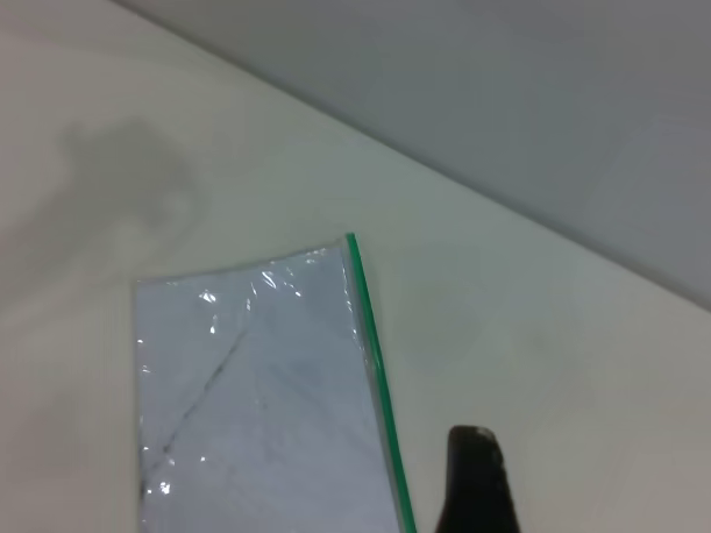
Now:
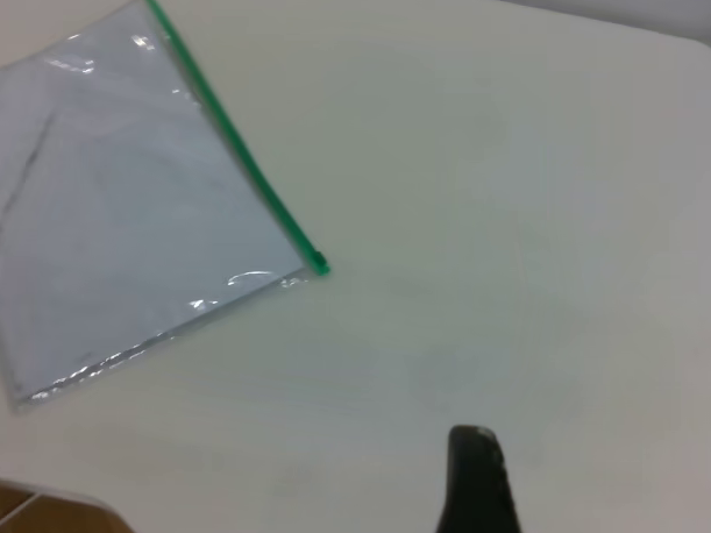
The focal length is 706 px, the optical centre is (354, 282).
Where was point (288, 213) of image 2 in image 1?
[407, 496]
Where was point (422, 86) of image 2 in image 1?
[576, 390]
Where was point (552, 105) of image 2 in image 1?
[701, 451]
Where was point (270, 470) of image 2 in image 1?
out of view
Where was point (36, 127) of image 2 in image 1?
[230, 340]
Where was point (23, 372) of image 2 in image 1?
out of view
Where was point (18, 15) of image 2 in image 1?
[246, 218]
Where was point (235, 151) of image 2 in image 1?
[382, 413]
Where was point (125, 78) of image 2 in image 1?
[313, 308]
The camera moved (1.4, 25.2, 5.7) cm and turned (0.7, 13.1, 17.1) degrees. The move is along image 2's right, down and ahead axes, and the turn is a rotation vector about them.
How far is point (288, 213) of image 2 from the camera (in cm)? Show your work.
Match in image 1: (407, 496)
Lens distortion: small
Corrected for the turn = (407, 496) rotated by (-0.7, -13.1, -17.1) degrees = (309, 504)
Parallax in y = 504 - 213 = 291 px
Pixels from centre = 504 - 282 = 222 px
Depth = (focal length * move down - pixels from centre * move ahead) / parallax = (706 * 25.2 - 222 * 5.7) / 291 = (17791.2 - 1265.4) / 291 = 16525.8 / 291 = 56.8 cm
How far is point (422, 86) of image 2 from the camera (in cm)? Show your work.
Match in image 1: (576, 390)
Lens distortion: small
Corrected for the turn = (576, 390) rotated by (-0.7, -13.1, -17.1) degrees = (432, 350)
Parallax in y = 350 - 86 = 264 px
Pixels from centre = 350 - 282 = 68 px
Depth = (focal length * move down - pixels from centre * move ahead) / parallax = (706 * 25.2 - 68 * 5.7) / 264 = (17791.2 - 387.6) / 264 = 17403.6 / 264 = 65.9 cm
